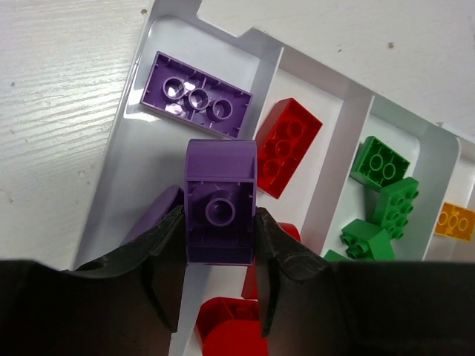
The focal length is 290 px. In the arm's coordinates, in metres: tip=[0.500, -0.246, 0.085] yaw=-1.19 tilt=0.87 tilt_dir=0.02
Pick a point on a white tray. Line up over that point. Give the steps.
White tray: pixel (112, 174)
Going straight down, the gripper lands at: (221, 213)
Gap right in the picture ~ -0.052 m
Gap up in the picture ~ 0.018 m
Picture right, in the arm's axes = (cos(yaw), sin(yaw)) = (cos(-1.19), sin(-1.19)) = (0.372, -0.928)
Picture up, in the arm's axes = (-sin(yaw), cos(yaw)) = (0.928, 0.372)
Move = gap right * picture right + gap up * picture up = -0.052 * (0.372, -0.928) + 0.018 * (0.928, 0.372) = (-0.003, 0.055) m
Goal = tip + move = (0.500, -0.246) + (-0.003, 0.055) = (0.497, -0.191) m
Distance to move = sqrt((-0.003)**2 + 0.055**2) = 0.055 m
Lined up to begin with (within 0.02 m)? 0.055 >= 0.02, so no
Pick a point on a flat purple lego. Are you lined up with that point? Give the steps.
Flat purple lego: pixel (194, 93)
Going straight down, the gripper lands at: (221, 213)
Gap right in the picture ~ -0.003 m
Gap up in the picture ~ 0.068 m
Picture right, in the arm's axes = (cos(yaw), sin(yaw)) = (cos(-1.19), sin(-1.19)) = (0.372, -0.928)
Picture up, in the arm's axes = (-sin(yaw), cos(yaw)) = (0.928, 0.372)
Move = gap right * picture right + gap up * picture up = -0.003 * (0.372, -0.928) + 0.068 * (0.928, 0.372) = (0.062, 0.028) m
Goal = tip + move = (0.500, -0.246) + (0.062, 0.028) = (0.562, -0.218) m
Distance to move = sqrt(0.062**2 + 0.028**2) = 0.068 m
Lined up (within 0.02 m)? 0.068 >= 0.02, so no
